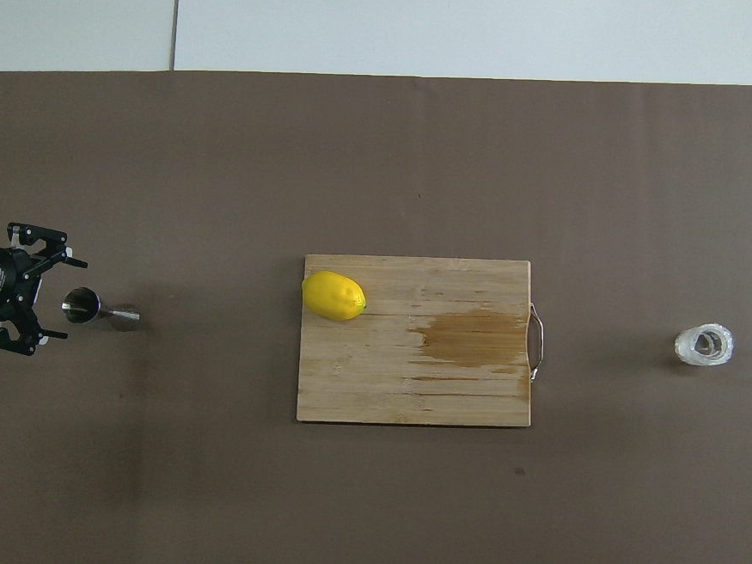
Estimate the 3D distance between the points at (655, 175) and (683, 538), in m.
0.538
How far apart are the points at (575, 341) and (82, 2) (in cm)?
94.9
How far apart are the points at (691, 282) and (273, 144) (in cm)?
67.5
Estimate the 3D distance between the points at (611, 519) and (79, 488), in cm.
75.5
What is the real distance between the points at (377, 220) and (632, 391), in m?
0.455
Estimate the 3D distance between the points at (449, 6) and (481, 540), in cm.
83.1
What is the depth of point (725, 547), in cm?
83.8
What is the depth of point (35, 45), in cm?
93.6
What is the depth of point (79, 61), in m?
0.936
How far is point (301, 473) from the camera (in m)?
0.846
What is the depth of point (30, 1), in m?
0.945
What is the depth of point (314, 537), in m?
0.829
